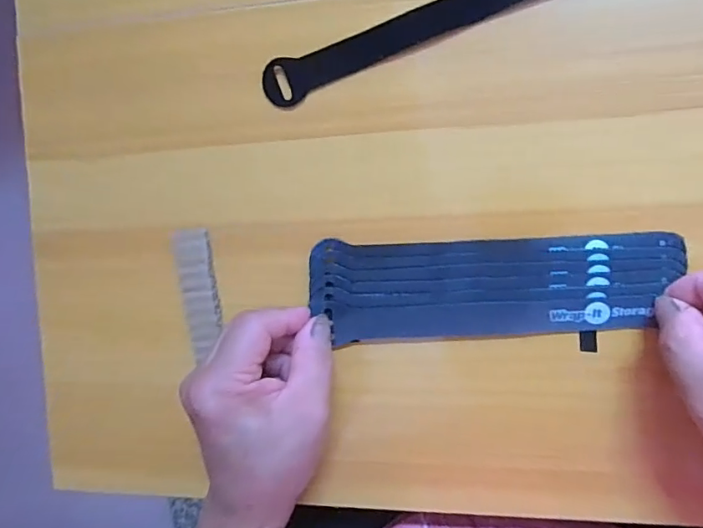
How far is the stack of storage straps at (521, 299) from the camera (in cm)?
28.6
